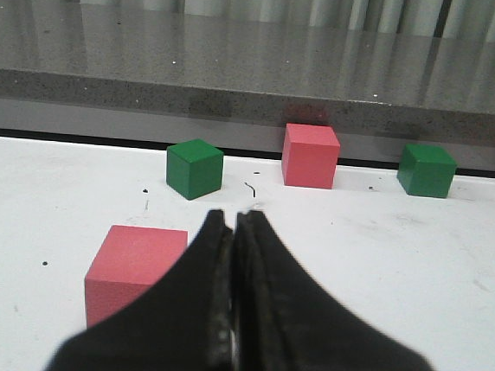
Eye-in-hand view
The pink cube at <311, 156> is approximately 69 millimetres in width.
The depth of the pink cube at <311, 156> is 510 millimetres.
